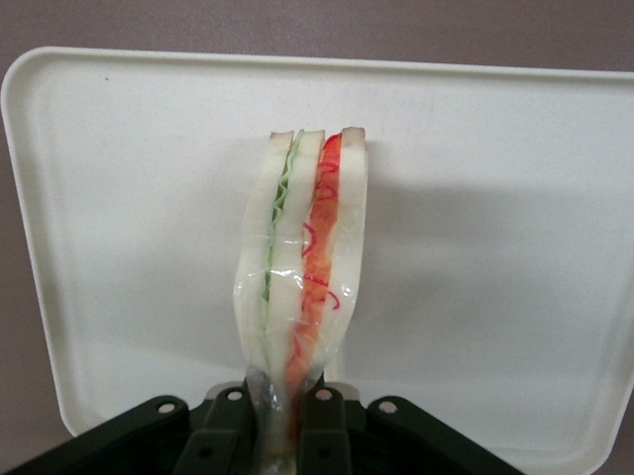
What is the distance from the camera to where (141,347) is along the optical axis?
0.262 metres

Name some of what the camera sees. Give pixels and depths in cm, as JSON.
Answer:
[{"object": "sandwich", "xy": [302, 277], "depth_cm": 13.8}, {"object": "tray", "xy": [496, 199], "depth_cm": 22.2}]

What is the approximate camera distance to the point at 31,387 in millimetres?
277

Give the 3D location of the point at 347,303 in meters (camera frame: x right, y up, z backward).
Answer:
(0.010, -0.022, -0.139)

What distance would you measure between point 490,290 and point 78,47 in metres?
0.277

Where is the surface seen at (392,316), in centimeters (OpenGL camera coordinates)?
(4.7, -4.7, -24.6)

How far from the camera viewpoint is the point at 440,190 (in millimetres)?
222

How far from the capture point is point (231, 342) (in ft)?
0.844

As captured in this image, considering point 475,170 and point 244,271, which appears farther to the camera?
point 475,170

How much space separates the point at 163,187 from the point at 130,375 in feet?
0.455

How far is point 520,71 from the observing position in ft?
0.653

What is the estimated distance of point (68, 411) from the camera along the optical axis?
0.890ft

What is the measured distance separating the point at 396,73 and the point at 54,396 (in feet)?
1.045

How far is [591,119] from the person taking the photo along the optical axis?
208mm

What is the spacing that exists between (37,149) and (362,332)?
22.5 centimetres

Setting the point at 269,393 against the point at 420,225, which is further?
the point at 420,225

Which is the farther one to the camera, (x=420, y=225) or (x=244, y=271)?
(x=420, y=225)

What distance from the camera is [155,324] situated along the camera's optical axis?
0.256m
